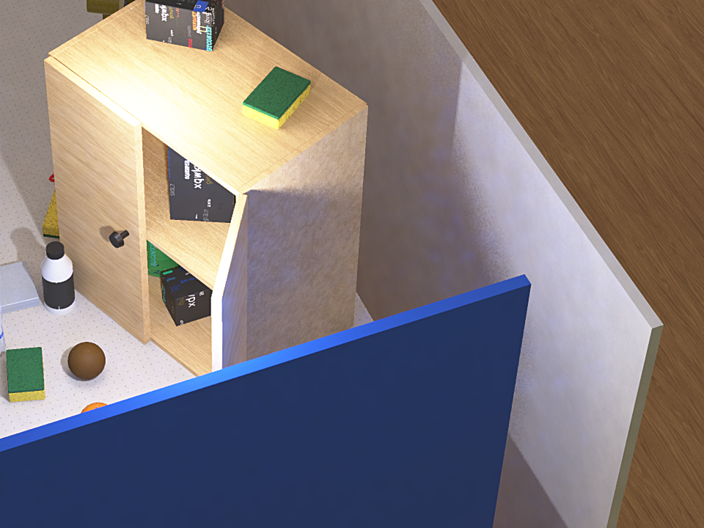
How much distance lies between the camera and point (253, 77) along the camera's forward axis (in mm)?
3175

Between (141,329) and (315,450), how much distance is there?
0.61m

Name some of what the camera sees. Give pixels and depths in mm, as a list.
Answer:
- ball [86, 360]: 3367 mm
- bottle [57, 280]: 3437 mm

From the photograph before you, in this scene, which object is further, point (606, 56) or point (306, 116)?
point (606, 56)

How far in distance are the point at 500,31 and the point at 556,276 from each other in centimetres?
182.6

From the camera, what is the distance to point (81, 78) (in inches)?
124.33

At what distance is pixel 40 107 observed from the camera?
3841mm

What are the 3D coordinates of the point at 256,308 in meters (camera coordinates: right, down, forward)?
(-0.149, 0.069, 3.226)

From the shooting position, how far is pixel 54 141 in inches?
130.01

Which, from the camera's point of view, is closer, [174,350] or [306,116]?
[306,116]

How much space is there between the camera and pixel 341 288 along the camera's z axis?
340.7cm

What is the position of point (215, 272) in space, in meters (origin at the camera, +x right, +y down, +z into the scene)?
(-0.212, 0.013, 3.235)

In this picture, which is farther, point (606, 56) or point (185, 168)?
point (606, 56)

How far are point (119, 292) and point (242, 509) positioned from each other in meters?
0.60

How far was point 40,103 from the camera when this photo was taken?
384.9cm

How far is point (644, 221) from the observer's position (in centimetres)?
466.1

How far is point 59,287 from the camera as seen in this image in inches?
135.88

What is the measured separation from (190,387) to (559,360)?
909 mm
